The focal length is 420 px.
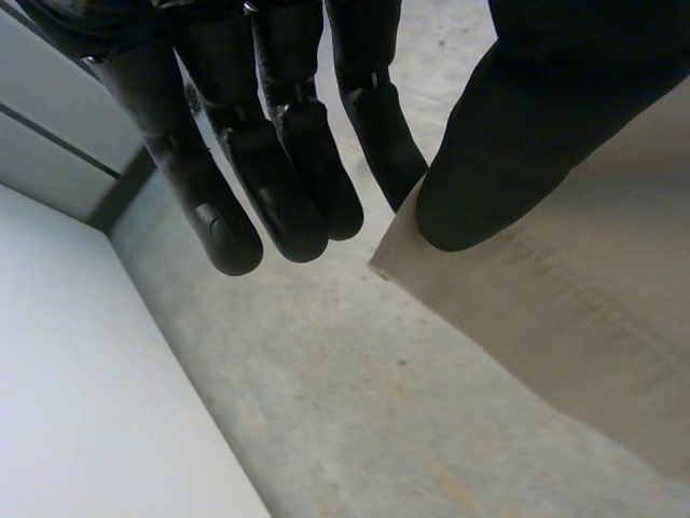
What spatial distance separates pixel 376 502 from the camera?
55.2 centimetres

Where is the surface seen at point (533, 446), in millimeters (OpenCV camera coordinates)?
(216, 212, 484)

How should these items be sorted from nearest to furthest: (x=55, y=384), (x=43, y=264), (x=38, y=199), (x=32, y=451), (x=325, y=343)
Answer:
(x=32, y=451) → (x=55, y=384) → (x=325, y=343) → (x=43, y=264) → (x=38, y=199)

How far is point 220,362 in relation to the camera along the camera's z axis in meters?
0.81

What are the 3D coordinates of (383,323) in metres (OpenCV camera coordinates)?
(0.057, 0.094, 0.655)

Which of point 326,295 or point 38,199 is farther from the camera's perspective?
point 38,199

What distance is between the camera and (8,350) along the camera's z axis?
560mm

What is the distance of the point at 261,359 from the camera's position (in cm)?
75.6

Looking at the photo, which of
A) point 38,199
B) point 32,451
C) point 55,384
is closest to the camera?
point 32,451

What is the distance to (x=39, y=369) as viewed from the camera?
56.6 cm

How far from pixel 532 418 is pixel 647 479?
0.384 ft

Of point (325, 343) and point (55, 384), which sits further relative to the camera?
point (325, 343)

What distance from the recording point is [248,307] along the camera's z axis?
0.83m

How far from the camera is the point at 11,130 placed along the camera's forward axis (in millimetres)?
1014

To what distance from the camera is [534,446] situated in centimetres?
48.4

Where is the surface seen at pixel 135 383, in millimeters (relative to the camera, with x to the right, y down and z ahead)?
(-346, 199, 690)

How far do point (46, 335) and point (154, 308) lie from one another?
1.149 ft

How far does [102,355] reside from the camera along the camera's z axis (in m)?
0.70

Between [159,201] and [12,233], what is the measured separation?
391mm

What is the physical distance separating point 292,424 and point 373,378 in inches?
6.17

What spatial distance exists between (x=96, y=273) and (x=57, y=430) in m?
0.55

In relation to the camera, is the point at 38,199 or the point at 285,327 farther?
the point at 38,199

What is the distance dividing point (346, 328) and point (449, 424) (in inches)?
8.66
